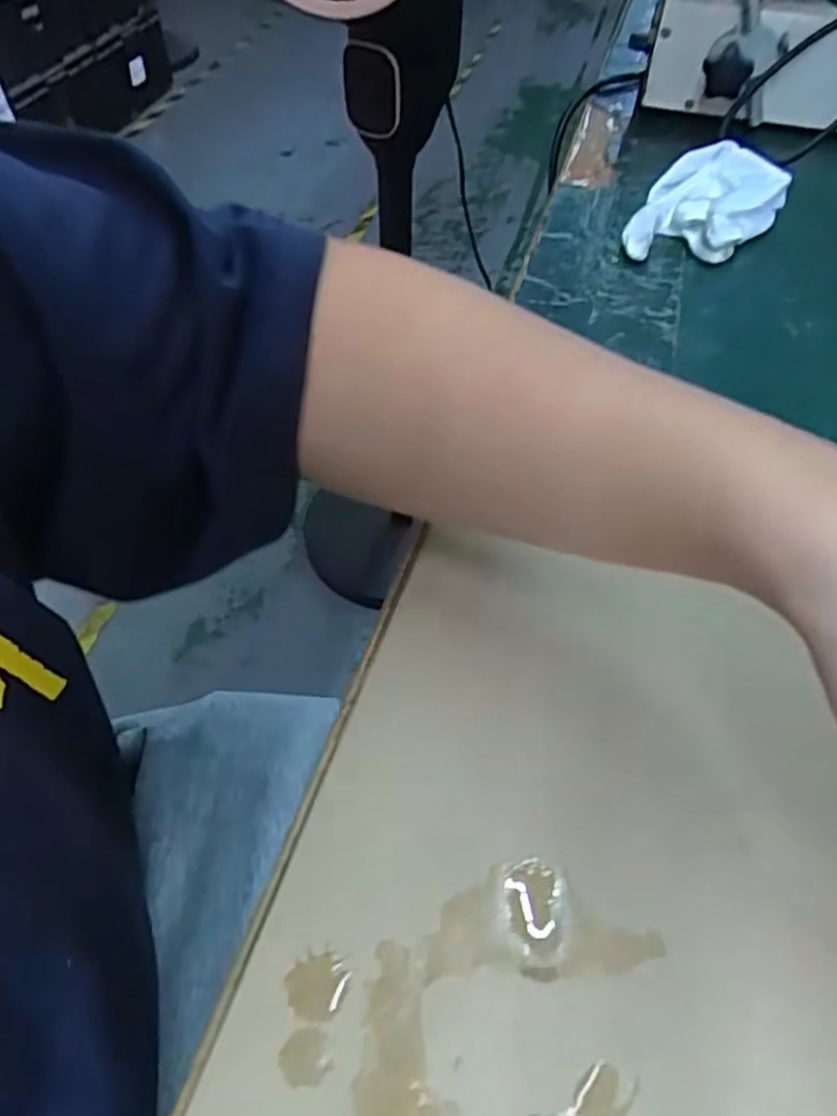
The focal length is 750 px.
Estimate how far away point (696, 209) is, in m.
0.434
